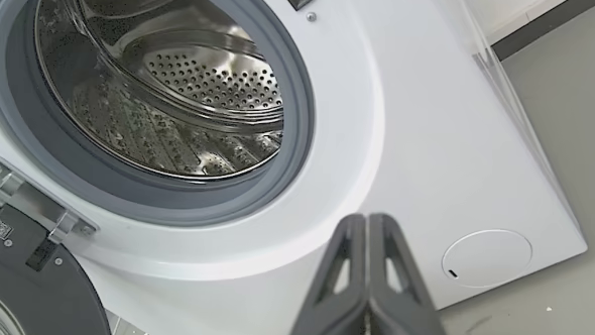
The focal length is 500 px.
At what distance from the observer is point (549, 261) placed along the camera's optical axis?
0.597 m

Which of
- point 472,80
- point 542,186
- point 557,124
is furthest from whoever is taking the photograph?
point 557,124

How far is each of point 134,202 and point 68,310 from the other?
146 millimetres

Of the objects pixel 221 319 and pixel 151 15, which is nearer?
pixel 221 319

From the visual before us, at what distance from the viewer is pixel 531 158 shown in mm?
504

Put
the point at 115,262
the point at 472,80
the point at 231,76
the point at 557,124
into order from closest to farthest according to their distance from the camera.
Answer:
the point at 472,80
the point at 115,262
the point at 557,124
the point at 231,76

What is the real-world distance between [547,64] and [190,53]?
2.208ft

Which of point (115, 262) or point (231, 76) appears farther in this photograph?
point (231, 76)

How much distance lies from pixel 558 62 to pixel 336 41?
65.3 centimetres

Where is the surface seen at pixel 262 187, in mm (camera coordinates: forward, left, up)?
(587, 41, -23)

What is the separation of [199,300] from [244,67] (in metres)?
0.417

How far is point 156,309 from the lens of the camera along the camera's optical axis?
2.392 ft

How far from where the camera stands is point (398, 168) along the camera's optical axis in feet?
1.730

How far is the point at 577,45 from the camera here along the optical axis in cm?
91.5

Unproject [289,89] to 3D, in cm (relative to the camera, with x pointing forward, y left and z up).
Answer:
(50.4, 0.7, 7.7)

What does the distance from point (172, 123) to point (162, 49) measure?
131mm

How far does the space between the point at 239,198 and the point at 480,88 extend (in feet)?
0.988

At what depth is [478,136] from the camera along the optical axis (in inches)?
19.38

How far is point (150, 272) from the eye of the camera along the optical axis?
684 mm

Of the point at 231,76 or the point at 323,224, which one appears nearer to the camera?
the point at 323,224

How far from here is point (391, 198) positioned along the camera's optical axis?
21.77 inches

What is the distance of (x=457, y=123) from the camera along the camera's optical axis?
48.6cm

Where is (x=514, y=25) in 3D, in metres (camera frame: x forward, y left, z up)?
(0.999, -0.444, 0.293)
